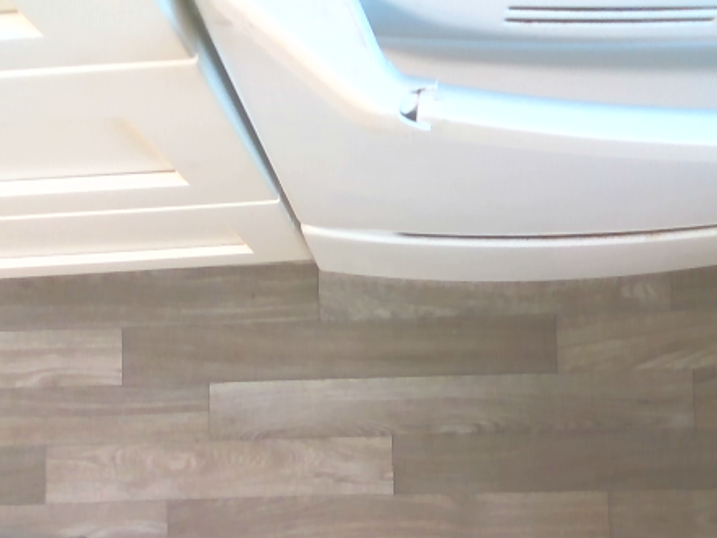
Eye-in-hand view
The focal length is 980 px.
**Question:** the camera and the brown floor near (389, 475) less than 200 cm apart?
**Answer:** yes

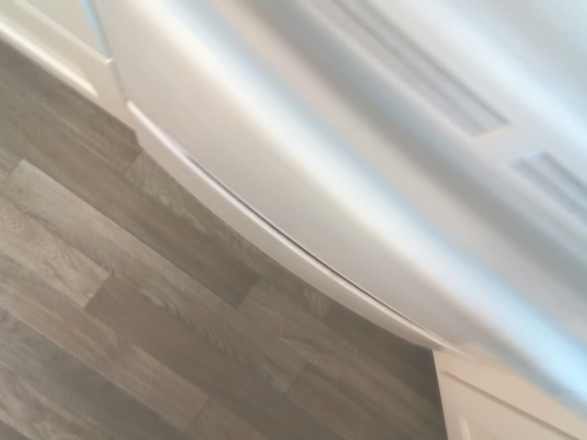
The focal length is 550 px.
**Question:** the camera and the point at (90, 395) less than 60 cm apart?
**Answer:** no

